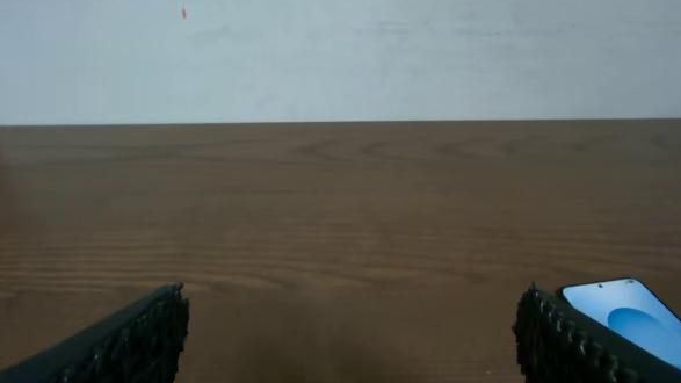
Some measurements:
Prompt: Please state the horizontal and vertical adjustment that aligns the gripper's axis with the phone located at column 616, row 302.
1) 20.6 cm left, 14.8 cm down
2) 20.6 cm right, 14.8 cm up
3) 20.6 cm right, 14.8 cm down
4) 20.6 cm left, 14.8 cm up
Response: 3

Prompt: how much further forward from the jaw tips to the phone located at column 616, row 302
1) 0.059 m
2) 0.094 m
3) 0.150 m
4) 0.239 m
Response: 3

